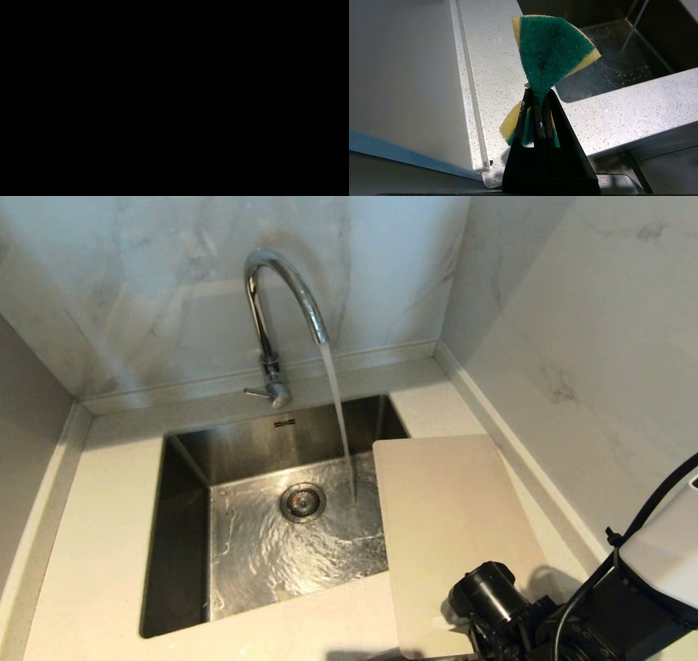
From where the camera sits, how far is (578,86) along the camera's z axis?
0.624m

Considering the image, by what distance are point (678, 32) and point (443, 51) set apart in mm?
663

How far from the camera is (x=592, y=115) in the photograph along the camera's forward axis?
0.324m

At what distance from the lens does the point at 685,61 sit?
0.545 metres

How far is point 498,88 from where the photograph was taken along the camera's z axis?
36.3 cm

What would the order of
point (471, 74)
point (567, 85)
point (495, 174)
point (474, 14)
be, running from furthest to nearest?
1. point (567, 85)
2. point (474, 14)
3. point (471, 74)
4. point (495, 174)

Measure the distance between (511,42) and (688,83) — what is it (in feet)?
1.291

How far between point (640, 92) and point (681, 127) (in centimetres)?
8.9

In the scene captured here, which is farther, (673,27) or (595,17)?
(595,17)

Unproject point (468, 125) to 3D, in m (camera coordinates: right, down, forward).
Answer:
(-0.087, 0.040, 0.280)

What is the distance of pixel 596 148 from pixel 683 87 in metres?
0.246

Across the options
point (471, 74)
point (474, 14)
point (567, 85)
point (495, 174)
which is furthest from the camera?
point (567, 85)

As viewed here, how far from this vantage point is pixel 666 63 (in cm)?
62.9

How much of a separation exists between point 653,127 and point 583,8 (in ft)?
1.711

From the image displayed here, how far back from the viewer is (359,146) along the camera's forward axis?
0.094 meters

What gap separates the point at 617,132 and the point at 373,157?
325 millimetres

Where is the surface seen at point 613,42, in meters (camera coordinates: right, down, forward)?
(0.363, -0.231, 0.703)

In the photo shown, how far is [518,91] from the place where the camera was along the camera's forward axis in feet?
1.183

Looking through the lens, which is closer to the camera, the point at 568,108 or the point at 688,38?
the point at 568,108

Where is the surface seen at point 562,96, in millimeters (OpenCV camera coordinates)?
(137, -14, 612)

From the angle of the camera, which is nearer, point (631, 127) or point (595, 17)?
point (631, 127)

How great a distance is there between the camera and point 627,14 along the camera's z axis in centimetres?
72.4

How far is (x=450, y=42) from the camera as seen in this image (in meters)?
0.315
